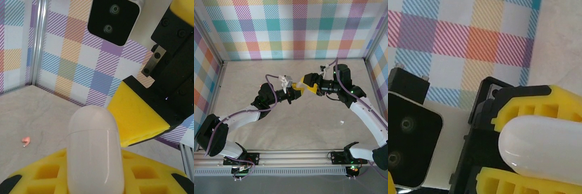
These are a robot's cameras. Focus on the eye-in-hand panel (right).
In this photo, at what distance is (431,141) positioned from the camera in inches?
6.02

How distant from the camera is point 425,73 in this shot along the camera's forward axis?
0.734 m

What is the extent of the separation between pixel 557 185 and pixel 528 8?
0.750 metres

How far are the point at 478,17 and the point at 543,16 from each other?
0.176 m

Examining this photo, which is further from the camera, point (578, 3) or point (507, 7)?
point (507, 7)

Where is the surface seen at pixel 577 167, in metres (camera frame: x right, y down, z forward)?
(0.031, 0.024, 0.093)

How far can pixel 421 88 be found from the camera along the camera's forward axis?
0.163 metres

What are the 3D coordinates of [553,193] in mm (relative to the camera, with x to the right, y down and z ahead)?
(27, 38, 109)

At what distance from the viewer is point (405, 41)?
70.4 cm

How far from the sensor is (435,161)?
0.552ft

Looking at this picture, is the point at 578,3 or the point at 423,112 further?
the point at 578,3

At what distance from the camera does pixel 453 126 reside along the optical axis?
0.179 m

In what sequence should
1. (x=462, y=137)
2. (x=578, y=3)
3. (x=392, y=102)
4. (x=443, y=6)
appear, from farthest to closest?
(x=443, y=6), (x=578, y=3), (x=462, y=137), (x=392, y=102)

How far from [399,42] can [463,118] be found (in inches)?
22.48

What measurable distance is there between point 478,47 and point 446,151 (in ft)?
2.021

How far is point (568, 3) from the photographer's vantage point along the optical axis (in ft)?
1.957

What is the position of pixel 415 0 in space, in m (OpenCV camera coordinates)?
(-0.171, -0.240, 0.692)

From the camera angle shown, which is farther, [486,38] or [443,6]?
[486,38]

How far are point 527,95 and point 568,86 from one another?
0.461 metres

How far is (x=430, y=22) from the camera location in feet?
2.341

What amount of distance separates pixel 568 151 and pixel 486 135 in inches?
3.01

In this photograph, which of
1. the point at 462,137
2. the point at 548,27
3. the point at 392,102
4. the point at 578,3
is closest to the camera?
the point at 392,102

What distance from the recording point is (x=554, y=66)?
0.630 metres
